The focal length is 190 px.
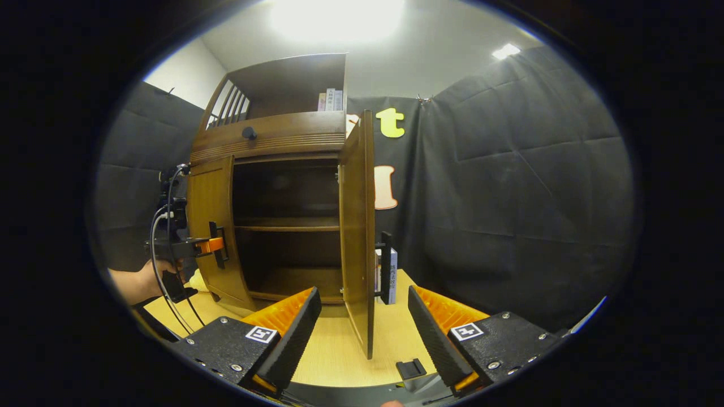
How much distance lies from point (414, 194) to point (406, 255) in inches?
19.33

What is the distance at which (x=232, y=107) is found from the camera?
0.58m

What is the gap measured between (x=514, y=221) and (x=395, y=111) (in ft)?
3.90

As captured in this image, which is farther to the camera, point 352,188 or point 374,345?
point 374,345

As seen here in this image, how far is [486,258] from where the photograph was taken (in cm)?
57.6

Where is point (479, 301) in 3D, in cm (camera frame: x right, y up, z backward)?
(48.8, -44.9, -55.5)

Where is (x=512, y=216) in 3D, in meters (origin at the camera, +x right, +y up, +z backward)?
(0.532, -0.034, -0.489)

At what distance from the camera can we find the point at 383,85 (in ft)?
3.97

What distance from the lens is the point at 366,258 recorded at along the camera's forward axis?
22.2cm

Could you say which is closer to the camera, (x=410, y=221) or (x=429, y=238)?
(x=429, y=238)

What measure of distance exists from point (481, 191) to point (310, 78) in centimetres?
97.2

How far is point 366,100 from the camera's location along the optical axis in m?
1.21

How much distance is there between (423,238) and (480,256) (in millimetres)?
438

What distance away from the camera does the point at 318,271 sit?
2.522 feet

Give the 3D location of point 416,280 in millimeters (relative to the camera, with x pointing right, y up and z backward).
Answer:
(351, -547, -1079)

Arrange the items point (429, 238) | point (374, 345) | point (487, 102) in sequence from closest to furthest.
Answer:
point (374, 345) → point (487, 102) → point (429, 238)

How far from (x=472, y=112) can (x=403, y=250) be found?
1.07 m

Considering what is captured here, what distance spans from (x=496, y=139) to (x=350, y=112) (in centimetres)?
103.7

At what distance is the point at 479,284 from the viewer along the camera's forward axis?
0.58 m

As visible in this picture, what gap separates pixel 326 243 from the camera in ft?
2.74

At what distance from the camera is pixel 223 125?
41.9 centimetres

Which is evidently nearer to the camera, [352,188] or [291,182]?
[352,188]

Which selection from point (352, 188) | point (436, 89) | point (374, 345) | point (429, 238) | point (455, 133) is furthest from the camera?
point (436, 89)
